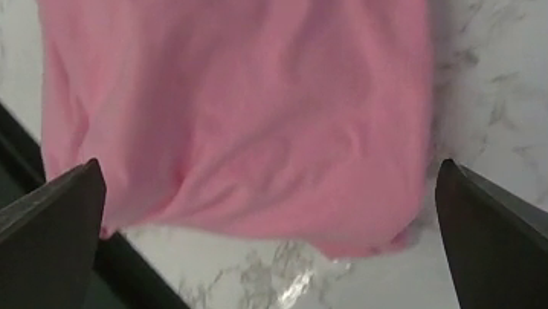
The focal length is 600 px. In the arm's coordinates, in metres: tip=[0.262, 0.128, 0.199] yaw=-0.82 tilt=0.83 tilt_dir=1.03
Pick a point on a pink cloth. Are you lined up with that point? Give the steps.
Pink cloth: at (232, 2)
Where the gripper would land if it went straight down: (364, 117)
Error right in the picture: about -0.058 m
Error up in the picture: about 0.057 m
Picture right, in the arm's axes = (cos(yaw), sin(yaw)) = (cos(-0.82), sin(-0.82)) = (0.682, -0.731)
Picture up, in the arm's axes = (-sin(yaw), cos(yaw)) = (0.731, 0.682)
Move = error right * picture right + error up * picture up = -0.058 * (0.682, -0.731) + 0.057 * (0.731, 0.682) = (0.002, 0.081) m
New position = tip + move = (0.262, 0.128) + (0.002, 0.081) = (0.264, 0.209) m
Length of the move = sqrt(0.002^2 + 0.081^2) = 0.081 m
Lined up (within 0.02 m)? 0.081 >= 0.02, so no
